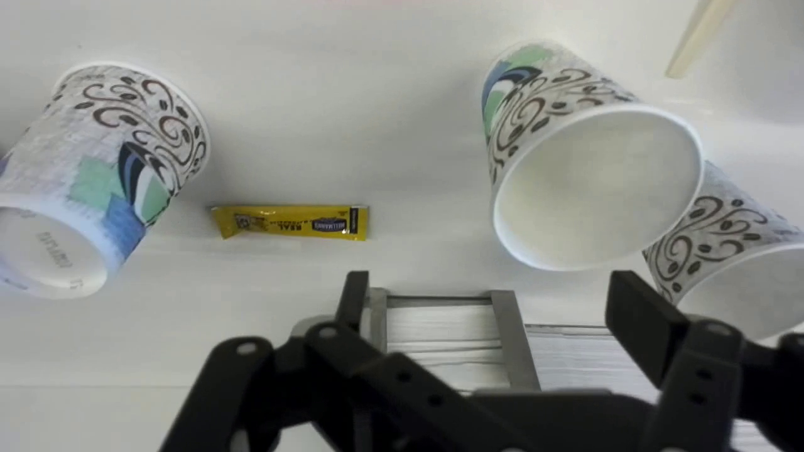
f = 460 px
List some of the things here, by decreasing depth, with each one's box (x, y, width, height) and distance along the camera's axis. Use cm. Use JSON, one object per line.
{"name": "yellow condiment packet", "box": [211, 205, 157, 36], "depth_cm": 34.2}
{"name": "wooden stir stick", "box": [666, 0, 71, 78], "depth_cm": 26.2}
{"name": "patterned paper cup", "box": [643, 162, 161, 178], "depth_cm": 23.2}
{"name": "patterned paper cup", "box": [0, 63, 209, 235], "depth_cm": 22.5}
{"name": "patterned paper cup", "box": [482, 42, 221, 229], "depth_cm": 22.1}

